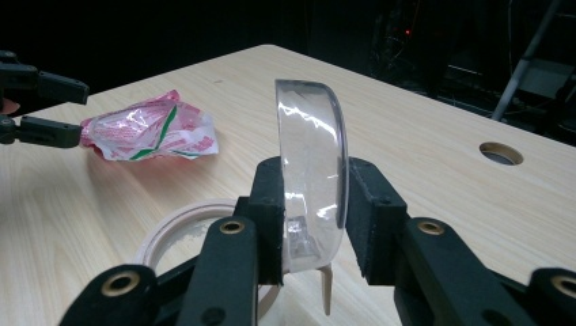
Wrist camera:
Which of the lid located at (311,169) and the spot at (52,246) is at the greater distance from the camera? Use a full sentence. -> Out of the lid located at (311,169) and the spot at (52,246), the one further from the camera is the spot at (52,246).
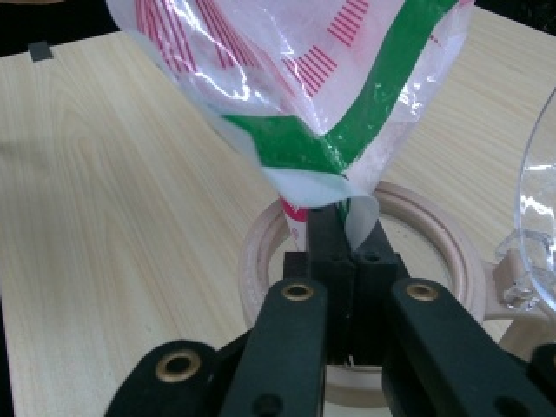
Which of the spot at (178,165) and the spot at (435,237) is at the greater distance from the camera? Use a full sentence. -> Out of the spot at (178,165) and the spot at (435,237), the one further from the camera is the spot at (178,165).
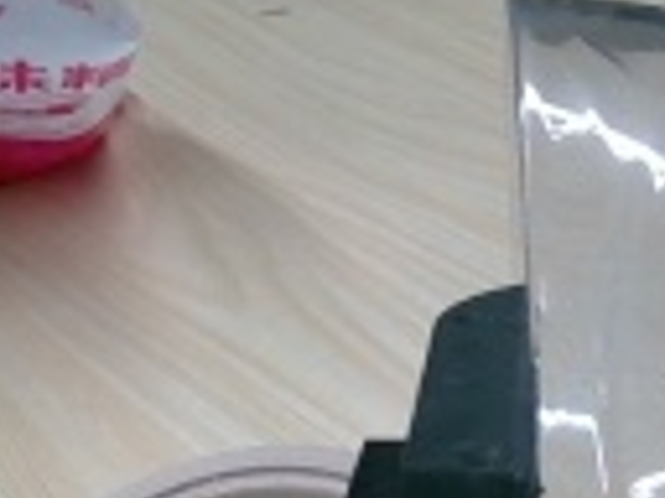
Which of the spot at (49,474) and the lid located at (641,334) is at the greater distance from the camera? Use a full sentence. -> Out of the spot at (49,474) and the lid located at (641,334), the one further from the camera is the spot at (49,474).
